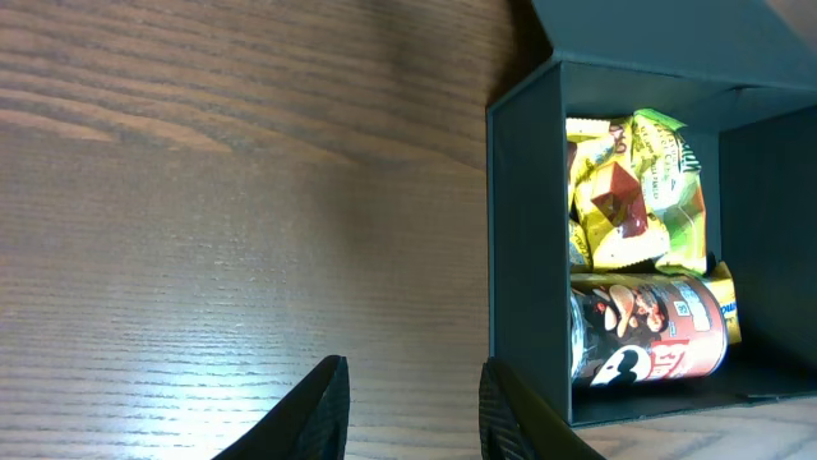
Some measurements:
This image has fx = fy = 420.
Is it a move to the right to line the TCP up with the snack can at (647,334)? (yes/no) yes
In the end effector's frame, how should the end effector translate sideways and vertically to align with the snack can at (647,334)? The gripper should go 12.5cm right and 7.3cm down.
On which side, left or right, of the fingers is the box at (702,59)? Right!
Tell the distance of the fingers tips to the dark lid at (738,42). Close to 29.8cm.
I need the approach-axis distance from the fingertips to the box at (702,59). 18.3cm or so.
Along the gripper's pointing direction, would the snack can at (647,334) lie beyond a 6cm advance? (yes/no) yes
